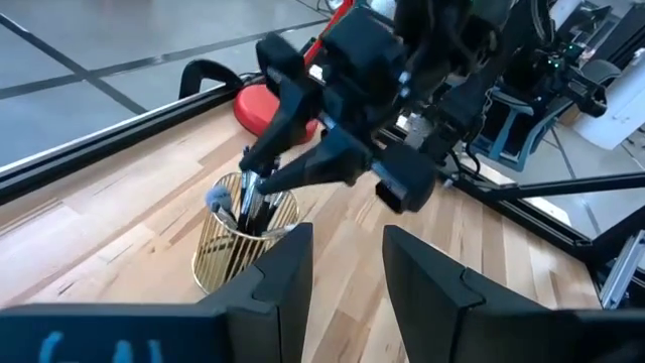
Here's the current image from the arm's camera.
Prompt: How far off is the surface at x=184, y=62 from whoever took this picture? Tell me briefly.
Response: Maybe 8.0 ft.

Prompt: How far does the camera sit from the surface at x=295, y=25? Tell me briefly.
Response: Maybe 12.9 ft.

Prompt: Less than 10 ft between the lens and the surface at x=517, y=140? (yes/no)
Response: yes

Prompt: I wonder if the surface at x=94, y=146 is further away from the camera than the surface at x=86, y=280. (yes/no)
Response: yes

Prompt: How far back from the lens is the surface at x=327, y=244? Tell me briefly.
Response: About 1.4 ft from the camera.

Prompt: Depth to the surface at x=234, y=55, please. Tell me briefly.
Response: Estimated at 9.3 ft.

